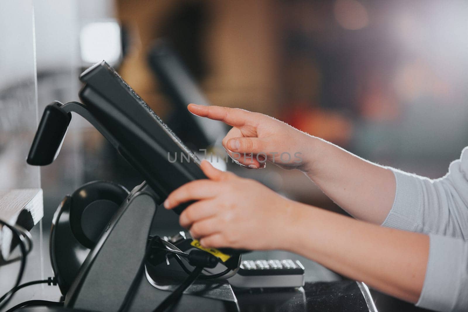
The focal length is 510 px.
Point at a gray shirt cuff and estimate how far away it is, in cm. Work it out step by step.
Pixel: (405, 202)
Opposite edges: (402, 229), (408, 173)
Size in the image = sqrt((408 - 402)**2 + (229 - 173)**2) = 56 px
Real size ~ 9.0 cm
Depth = focal length * real size / size in the image = 510 * 9.0 / 56 = 82.0 cm
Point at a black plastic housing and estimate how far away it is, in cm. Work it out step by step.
Pixel: (49, 135)
Opposite edges: (37, 165), (61, 103)
Size in the image = sqrt((61 - 37)**2 + (165 - 103)**2) = 66 px
Real size ~ 7.5 cm
Depth = focal length * real size / size in the image = 510 * 7.5 / 66 = 58.0 cm
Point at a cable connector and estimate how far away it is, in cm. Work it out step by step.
Pixel: (202, 259)
Opposite edges: (188, 256), (217, 262)
Size in the image = sqrt((217 - 188)**2 + (262 - 256)**2) = 30 px
Real size ~ 3.5 cm
Depth = focal length * real size / size in the image = 510 * 3.5 / 30 = 59.5 cm
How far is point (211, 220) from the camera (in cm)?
54.3
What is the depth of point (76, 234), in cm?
68.0
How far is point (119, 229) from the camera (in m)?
0.578
